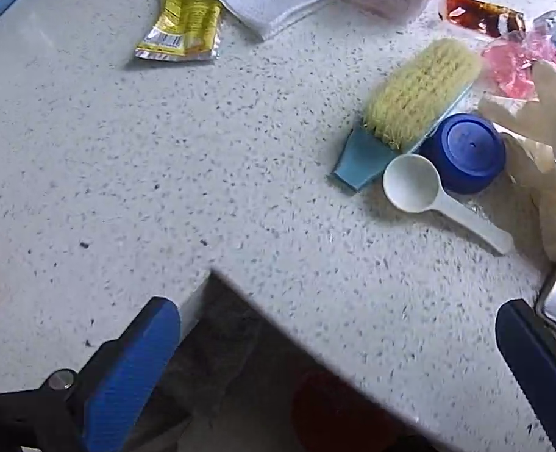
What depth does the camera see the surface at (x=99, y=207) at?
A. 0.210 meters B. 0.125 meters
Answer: A
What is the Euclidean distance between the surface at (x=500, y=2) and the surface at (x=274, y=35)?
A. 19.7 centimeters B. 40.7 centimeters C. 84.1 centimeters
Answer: A
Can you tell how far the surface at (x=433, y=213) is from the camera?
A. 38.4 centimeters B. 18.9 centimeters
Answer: B
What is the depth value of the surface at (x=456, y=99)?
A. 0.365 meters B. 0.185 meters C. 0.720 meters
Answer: B
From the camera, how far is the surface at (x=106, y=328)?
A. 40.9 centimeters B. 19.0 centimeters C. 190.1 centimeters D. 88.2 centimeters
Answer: B
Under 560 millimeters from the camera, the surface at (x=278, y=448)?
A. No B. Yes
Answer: A
